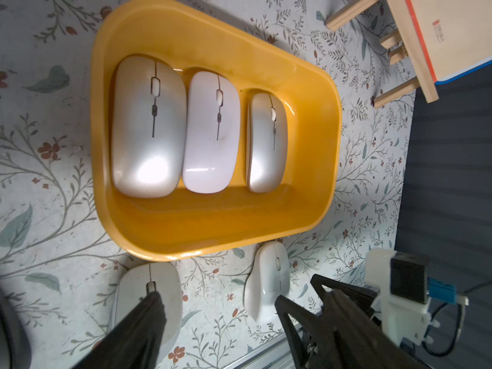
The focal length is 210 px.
### What's the left-right separation from the fingertips to the silver-grey computer mouse @ <148, 128>? Roughly is fine. Reply in plain English.
Probably 3 inches left.

### What's the left-right separation from the fingertips to the shallow yellow plastic storage box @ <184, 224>? Roughly is fine. Reply in plain English.
Probably 2 inches left.

### would 3 inches of forward travel leave the gripper short of the silver-grey computer mouse @ <148, 128>
yep

### distance camera the shallow yellow plastic storage box
Roughly is fine. Reply in plain English.
Somewhere near 7 inches.

### Gripper vs the silver-grey computer mouse @ <148, 128> in the camera picture: move up or move down to point straight at it? Reply in plain English.
Up in the wrist-cam view.

